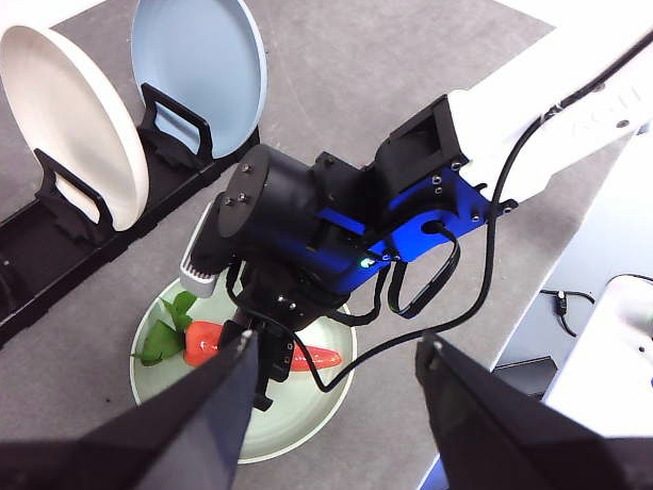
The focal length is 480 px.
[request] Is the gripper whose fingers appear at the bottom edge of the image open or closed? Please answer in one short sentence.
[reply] The gripper is open.
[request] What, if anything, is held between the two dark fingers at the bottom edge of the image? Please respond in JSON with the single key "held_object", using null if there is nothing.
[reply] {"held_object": null}
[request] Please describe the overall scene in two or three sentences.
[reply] A robot arm with black, white and blue-lit parts reaches over a pale green plate on a grey surface. The plate holds a long red item resembling a pepper and a green item. To the upper left, a cream-white plate and a light blue plate stand upright in a black rack.
[request] Now determine: point (486, 147) or the rack at (33, 248), which is farther from the camera?
[reply] the rack at (33, 248)
[request] Pick the nearer of point (430, 452) and the cream-white plate at (65, 120).
[reply] point (430, 452)
[request] Could you tell me how far apart the cream-white plate at (65, 120) and point (486, 147) really are, in millimetres?
[reply] 436 mm
